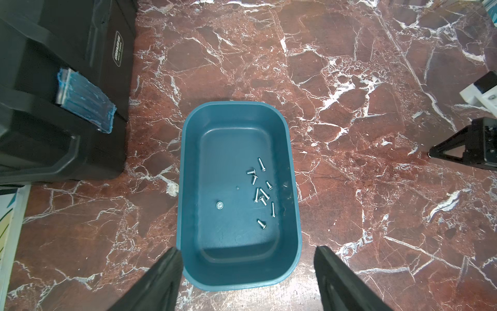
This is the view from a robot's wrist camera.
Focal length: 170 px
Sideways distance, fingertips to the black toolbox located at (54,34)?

Left 206 mm

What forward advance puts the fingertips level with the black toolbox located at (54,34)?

Approx. 157 mm

